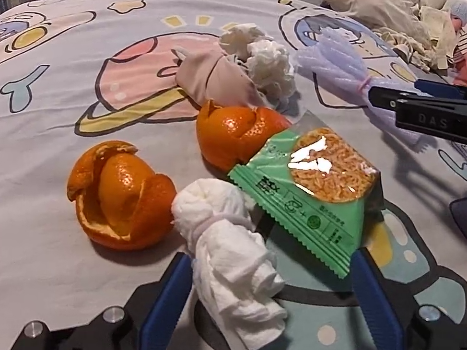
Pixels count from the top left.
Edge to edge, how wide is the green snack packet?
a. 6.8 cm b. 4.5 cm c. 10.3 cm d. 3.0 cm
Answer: a. 6.8 cm
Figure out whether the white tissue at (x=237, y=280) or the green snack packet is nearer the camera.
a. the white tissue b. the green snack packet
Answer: a. the white tissue
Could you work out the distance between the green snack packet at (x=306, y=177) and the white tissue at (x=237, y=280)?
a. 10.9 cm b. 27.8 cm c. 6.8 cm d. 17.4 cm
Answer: c. 6.8 cm
